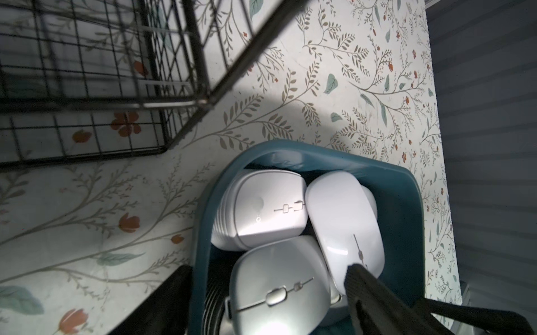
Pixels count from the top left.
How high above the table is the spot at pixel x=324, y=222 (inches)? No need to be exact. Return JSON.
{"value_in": 2}
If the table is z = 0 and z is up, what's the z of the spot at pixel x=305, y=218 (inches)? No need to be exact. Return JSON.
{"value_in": 2}
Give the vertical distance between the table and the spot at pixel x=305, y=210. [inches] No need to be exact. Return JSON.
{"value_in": 2}
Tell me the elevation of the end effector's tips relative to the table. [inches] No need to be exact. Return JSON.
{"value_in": 3}
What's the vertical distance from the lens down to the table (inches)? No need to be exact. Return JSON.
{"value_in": 6}
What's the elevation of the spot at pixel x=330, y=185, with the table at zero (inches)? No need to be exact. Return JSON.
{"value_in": 2}
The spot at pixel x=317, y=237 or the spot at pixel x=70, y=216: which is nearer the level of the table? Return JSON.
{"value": "spot at pixel x=70, y=216"}
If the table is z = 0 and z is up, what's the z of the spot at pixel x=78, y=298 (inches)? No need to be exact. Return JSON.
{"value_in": 0}
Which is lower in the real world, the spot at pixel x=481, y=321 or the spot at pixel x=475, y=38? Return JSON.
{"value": "spot at pixel x=475, y=38"}
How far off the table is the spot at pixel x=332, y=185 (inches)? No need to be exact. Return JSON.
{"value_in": 2}
